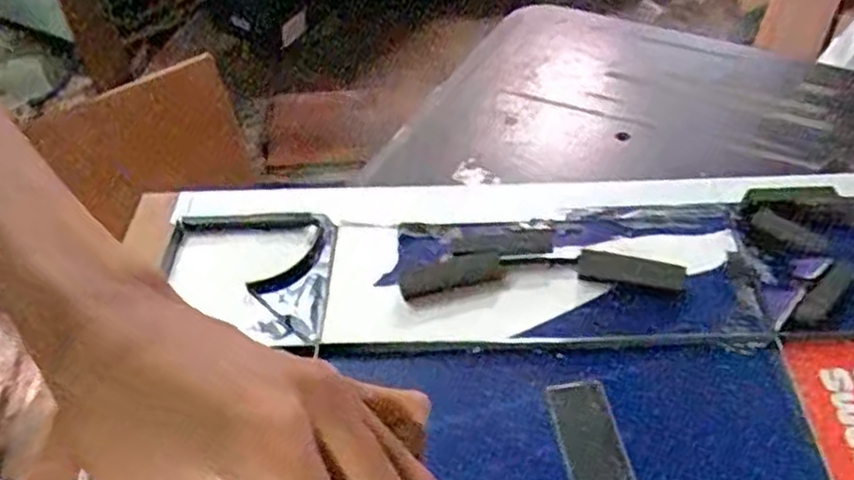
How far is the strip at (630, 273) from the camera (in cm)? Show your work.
Endpoints: (576, 263), (685, 278)
True span ≈ 5.2 cm
Span in the image = √((685 − 576)² + (278 − 263)²) = 110 px
Focal length ≈ 740 px
Distance from the camera = focal length × true span / span in the image = 740 × 5.2 / 110 = 35.0 cm
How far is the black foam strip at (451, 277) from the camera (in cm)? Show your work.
Endpoints: (398, 286), (500, 262)
True span ≈ 5.0 cm
Span in the image = √((500 − 398)² + (286 − 262)²) = 105 px
Distance from the camera = focal length × true span / span in the image = 740 × 5.0 / 105 = 35.2 cm
